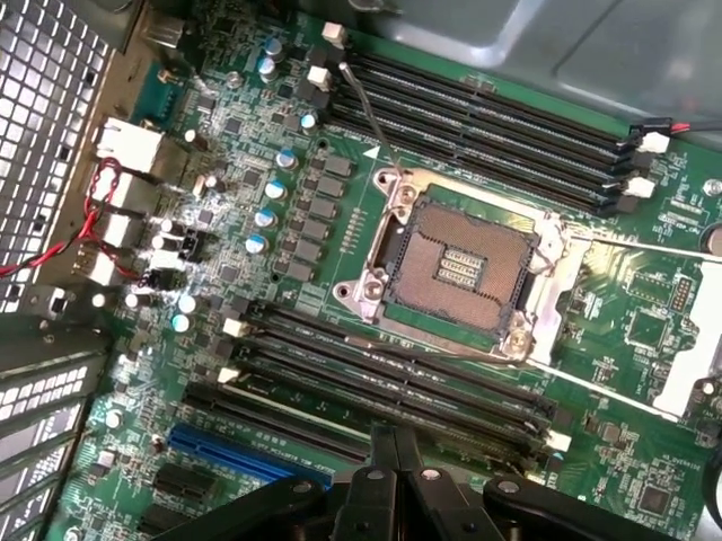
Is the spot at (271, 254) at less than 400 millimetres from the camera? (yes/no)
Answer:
yes
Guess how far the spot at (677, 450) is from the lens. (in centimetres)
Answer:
About 20.3 centimetres.
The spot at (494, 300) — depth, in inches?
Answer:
It's about 8.1 inches away.
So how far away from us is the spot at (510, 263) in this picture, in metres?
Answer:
Looks like 0.205 metres.
